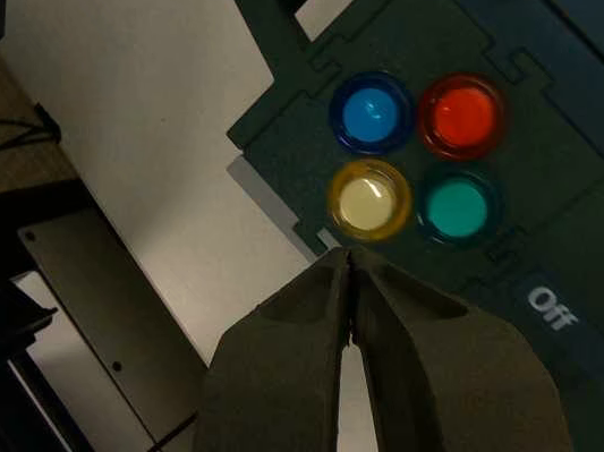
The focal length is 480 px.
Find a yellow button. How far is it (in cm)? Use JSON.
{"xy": [368, 198], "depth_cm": 18.5}
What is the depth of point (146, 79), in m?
0.292
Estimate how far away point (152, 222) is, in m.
0.310
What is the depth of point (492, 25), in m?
0.173
